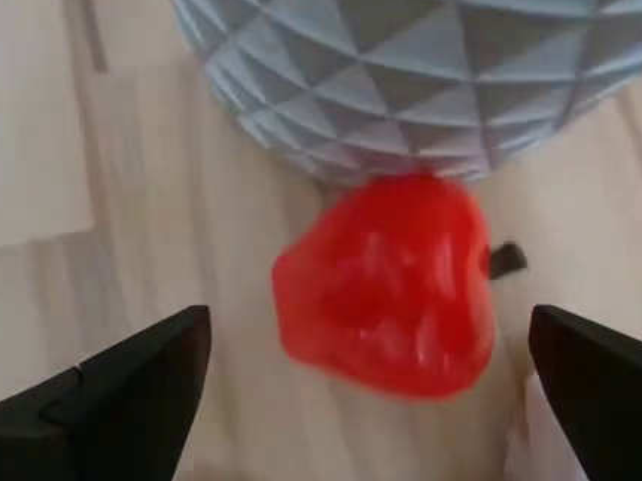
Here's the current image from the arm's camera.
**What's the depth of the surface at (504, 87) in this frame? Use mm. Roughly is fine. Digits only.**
82

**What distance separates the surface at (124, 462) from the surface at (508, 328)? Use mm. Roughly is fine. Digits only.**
123

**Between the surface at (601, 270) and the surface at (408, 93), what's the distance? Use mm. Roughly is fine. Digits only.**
115

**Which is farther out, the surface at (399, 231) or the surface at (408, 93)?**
surface at (399, 231)

